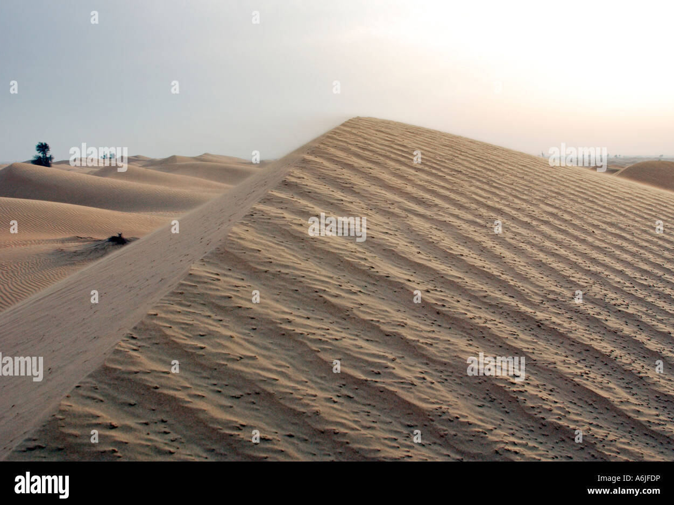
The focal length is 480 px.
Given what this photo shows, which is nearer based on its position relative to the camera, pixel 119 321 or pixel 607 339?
pixel 119 321

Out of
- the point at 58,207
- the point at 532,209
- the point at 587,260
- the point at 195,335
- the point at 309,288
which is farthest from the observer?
the point at 58,207

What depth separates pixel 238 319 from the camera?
3.06 metres

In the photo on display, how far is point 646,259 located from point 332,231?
3.99 meters

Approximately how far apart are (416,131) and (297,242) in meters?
6.00

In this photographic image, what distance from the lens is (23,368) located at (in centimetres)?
352

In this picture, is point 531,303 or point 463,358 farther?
point 531,303

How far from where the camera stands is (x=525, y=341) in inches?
142

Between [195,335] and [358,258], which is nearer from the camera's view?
[195,335]

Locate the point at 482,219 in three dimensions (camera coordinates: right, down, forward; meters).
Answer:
(1.71, -0.39, 5.67)

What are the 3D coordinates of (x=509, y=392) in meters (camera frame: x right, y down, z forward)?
(1.09, 0.88, 3.03)

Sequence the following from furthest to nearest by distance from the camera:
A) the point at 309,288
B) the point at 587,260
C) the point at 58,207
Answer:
1. the point at 58,207
2. the point at 587,260
3. the point at 309,288

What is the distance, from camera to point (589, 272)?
5.04 m

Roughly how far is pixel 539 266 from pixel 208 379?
3604mm

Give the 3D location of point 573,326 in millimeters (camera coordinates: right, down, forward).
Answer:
(1945, 613, 3964)

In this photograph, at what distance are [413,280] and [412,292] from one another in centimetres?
19

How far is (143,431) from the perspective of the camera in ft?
7.23

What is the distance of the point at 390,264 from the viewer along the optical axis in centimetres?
416

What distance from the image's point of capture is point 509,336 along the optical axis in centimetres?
362

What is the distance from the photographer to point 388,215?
510 centimetres

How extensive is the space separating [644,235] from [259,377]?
626cm

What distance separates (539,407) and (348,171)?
12.3 ft

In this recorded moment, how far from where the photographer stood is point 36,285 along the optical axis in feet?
33.4
